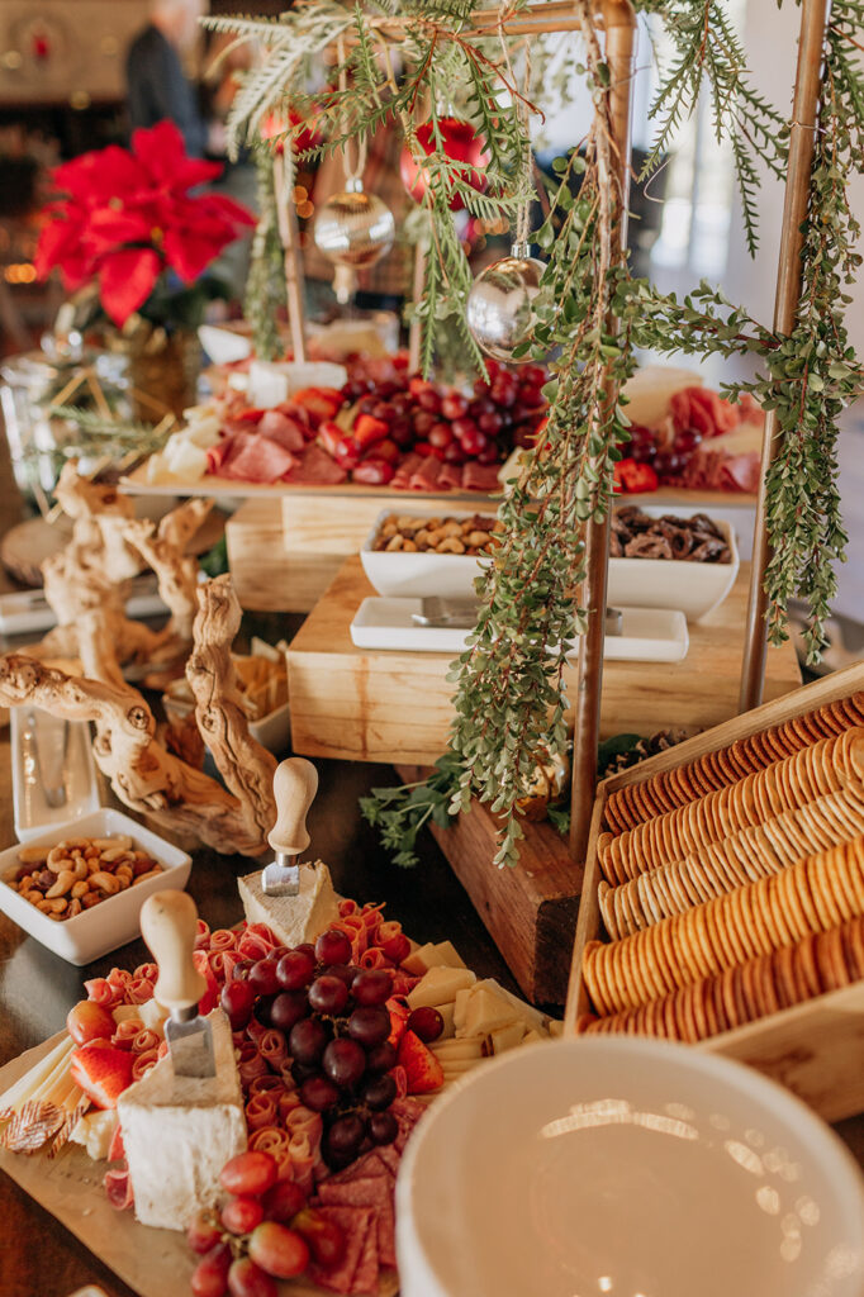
the white rectangular tray at x=449, y=640 longest dimension (cm) = 27
the cheese wedge at x=181, y=1134 est. width (cm) = 8
the large white bowl at x=623, y=573 actual length (cm) = 31
the tiered wooden stand at x=421, y=725 tip-to-tip length (cm) = 40
